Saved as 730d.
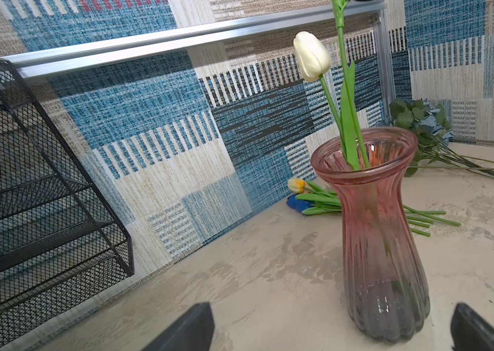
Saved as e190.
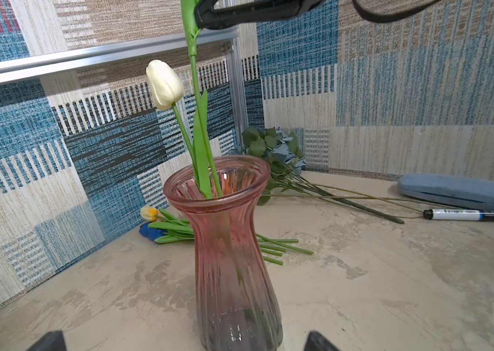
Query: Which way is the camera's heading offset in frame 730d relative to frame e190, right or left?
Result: Left
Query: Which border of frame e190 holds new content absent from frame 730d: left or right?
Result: Right
